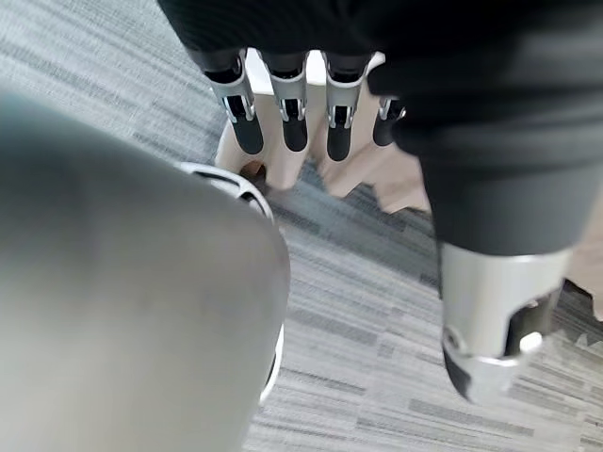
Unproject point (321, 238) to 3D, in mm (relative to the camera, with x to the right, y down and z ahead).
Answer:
(32, 10, 744)

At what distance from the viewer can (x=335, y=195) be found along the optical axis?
0.76 metres

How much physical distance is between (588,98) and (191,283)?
0.15 meters

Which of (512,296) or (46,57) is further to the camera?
(46,57)

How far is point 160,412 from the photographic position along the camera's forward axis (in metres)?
0.13

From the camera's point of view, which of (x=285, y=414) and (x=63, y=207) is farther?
(x=285, y=414)

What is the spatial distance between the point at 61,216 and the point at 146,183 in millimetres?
37

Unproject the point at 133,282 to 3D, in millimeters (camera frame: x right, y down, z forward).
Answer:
(-75, 21, 123)

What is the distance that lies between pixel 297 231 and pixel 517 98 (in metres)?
0.68

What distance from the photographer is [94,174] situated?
0.12m

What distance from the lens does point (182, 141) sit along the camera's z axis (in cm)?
65.3

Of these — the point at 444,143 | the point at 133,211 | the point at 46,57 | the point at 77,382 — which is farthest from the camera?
the point at 46,57

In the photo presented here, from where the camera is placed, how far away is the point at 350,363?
29.21 inches

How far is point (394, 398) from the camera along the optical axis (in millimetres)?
776

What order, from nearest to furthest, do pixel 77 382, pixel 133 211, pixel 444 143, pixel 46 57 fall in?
1. pixel 444 143
2. pixel 77 382
3. pixel 133 211
4. pixel 46 57

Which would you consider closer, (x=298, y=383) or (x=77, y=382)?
(x=77, y=382)

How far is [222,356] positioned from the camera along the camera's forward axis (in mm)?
161

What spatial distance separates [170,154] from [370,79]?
0.68m

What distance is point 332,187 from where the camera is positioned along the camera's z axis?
737 mm

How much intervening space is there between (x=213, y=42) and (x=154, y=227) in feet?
0.28

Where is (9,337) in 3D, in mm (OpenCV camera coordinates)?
(-97, 33, 91)

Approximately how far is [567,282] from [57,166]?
141.5 cm

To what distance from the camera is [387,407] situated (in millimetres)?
767
